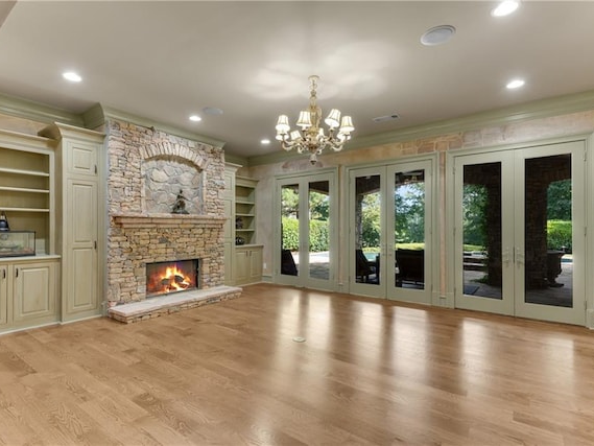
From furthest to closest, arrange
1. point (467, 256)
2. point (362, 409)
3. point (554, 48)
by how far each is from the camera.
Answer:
point (467, 256), point (554, 48), point (362, 409)

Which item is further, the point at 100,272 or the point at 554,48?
the point at 100,272

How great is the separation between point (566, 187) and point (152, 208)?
629 cm

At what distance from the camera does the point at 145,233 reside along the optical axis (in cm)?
522

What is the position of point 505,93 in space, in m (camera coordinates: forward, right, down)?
(4.33, 2.77, -1.72)

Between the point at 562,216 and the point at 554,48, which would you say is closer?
the point at 554,48

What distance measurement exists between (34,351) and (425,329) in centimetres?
455

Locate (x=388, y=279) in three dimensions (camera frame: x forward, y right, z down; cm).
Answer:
(599, 170, 104)

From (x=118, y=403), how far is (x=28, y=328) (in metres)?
2.80

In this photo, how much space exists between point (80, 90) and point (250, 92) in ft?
7.19

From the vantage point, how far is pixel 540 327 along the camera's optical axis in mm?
4335

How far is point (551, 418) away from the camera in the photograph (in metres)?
2.27

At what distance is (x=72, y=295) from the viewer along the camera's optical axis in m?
4.52

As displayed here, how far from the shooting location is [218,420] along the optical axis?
2215 millimetres

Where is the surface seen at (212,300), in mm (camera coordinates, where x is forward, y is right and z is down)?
(5665, -1500, 1365)

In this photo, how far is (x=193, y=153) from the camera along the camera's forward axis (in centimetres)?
607

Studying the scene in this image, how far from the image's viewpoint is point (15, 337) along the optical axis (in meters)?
3.83

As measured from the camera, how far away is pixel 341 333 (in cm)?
402

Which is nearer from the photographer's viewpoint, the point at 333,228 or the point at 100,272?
the point at 100,272

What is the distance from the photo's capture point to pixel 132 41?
304 centimetres

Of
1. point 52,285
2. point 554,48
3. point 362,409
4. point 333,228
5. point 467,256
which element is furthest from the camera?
point 333,228

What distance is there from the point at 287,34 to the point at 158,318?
4104 mm

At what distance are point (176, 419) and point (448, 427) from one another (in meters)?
1.84
